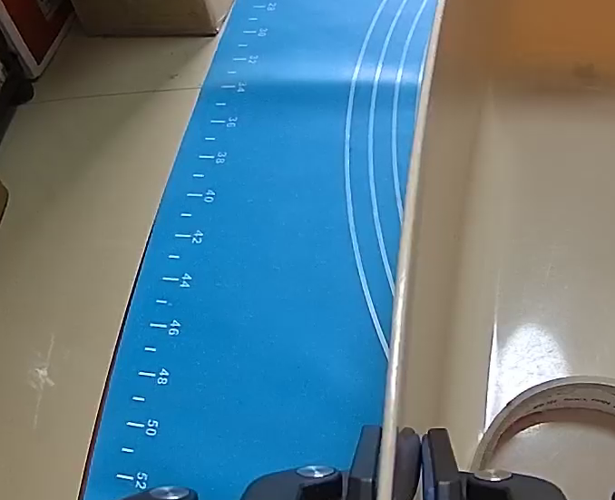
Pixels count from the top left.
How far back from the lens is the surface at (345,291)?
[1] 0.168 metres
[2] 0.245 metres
2
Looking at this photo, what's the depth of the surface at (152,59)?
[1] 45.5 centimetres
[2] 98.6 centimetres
2
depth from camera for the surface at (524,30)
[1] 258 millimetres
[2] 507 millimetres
1
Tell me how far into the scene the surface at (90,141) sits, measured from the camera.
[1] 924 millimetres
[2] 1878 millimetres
1
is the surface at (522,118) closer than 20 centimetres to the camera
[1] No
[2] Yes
1
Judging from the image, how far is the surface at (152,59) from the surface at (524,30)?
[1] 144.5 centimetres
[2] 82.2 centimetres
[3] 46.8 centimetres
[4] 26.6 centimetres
2
